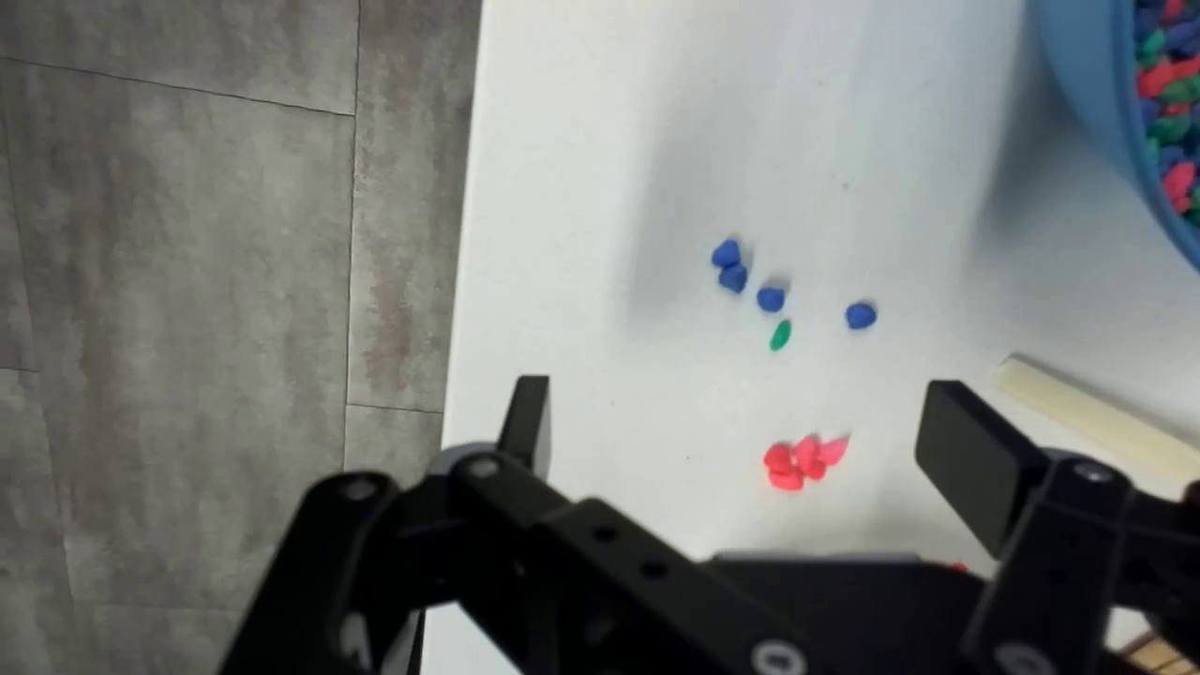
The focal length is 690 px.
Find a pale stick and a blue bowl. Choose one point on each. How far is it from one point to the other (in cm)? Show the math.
Pale stick: at (1088, 413), depth ≈ 22.8 cm
Blue bowl: at (1092, 84), depth ≈ 14.2 cm
Offset across the image ≈ 9.7 cm
Depth offset = 22.8 − 14.2 = 8.6 cm
Total distance = √(offset across the image² + depth offset²) = √(9.7² + 8.6²) = 13.0 cm
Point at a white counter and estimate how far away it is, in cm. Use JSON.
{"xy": [582, 188], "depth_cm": 19.0}
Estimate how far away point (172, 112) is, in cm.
94.5
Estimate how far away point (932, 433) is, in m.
0.15
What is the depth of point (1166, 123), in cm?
14.9
